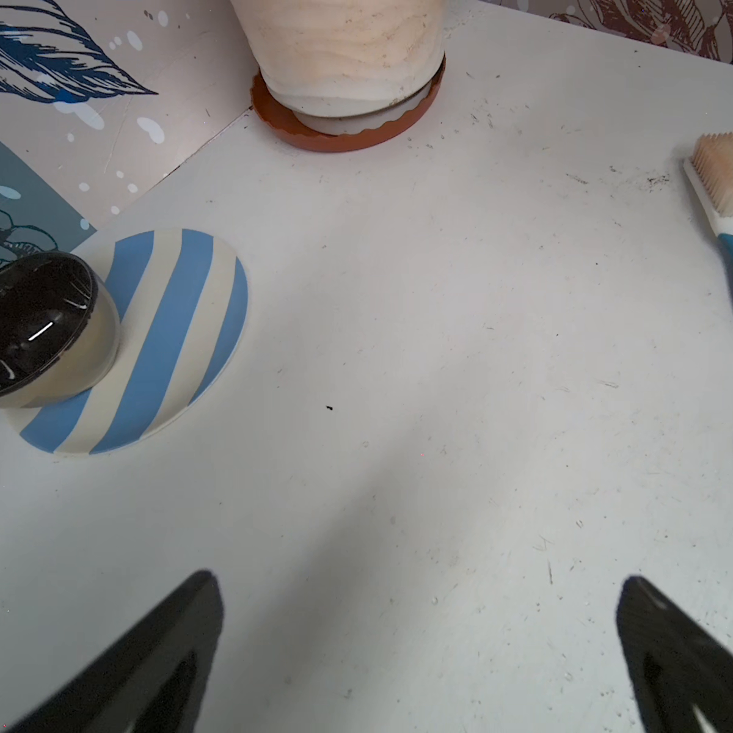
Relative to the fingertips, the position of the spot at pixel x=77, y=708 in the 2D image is lower.
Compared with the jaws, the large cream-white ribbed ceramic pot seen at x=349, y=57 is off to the left.
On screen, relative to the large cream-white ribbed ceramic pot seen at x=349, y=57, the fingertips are lower.
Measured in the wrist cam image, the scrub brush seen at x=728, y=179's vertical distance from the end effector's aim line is 6.1 cm up.
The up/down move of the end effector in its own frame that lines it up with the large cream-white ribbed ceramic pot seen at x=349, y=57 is 14.8 cm up.
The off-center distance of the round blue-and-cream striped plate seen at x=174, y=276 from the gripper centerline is 22.0 cm to the left.
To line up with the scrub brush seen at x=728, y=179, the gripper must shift right.
